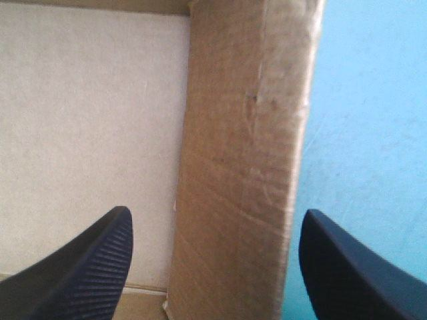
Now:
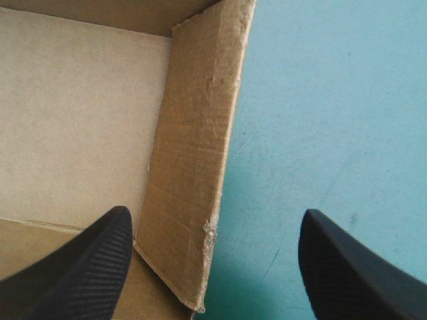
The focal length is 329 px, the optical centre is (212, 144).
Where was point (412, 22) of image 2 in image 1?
out of view
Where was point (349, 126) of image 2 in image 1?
out of view
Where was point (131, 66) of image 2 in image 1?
[138, 67]
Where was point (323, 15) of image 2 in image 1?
out of view
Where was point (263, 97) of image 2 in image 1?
[322, 91]
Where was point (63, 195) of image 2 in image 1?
hidden
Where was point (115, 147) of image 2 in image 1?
[128, 176]
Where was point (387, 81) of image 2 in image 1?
out of view
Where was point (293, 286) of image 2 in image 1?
out of view
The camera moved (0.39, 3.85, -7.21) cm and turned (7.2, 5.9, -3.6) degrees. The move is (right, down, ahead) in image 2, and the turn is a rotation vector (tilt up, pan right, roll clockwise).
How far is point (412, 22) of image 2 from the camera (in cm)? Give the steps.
In image 1: out of view, so can't triangulate
Estimated depth ≈ 29.3 cm
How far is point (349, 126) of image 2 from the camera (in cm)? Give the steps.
In image 1: out of view, so can't triangulate
Estimated depth ≈ 28.7 cm
